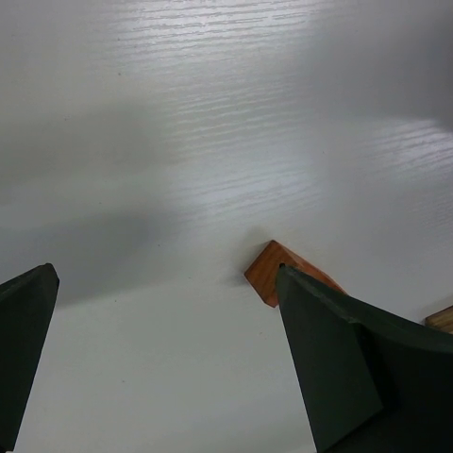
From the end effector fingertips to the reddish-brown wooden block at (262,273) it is 9 centimeters.
